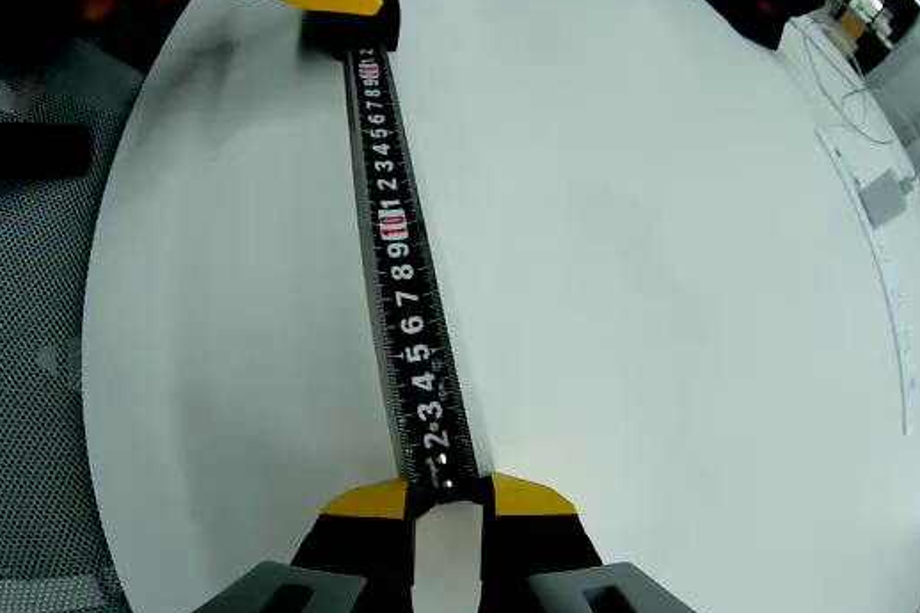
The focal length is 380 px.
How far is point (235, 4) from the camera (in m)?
0.22
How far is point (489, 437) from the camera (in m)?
0.13
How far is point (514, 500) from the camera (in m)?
0.09
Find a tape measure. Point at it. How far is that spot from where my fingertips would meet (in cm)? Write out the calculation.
Where the fingertips would meet: at (459, 464), depth ~ 12.5 cm
Tape measure: at (414, 349), depth ~ 11.9 cm
Forward = object depth - fingertip depth = 11.9 - 12.5 = -0.6 cm
Right of the fingertips ~ -1.5 cm
Down from the fingertips ~ -4.4 cm
Straight-line distance = sqrt(forward**2 + right**2 + down**2) = sqrt((-0.6)**2 + (-1.5)**2 + (-4.4)**2) = 4.7 cm
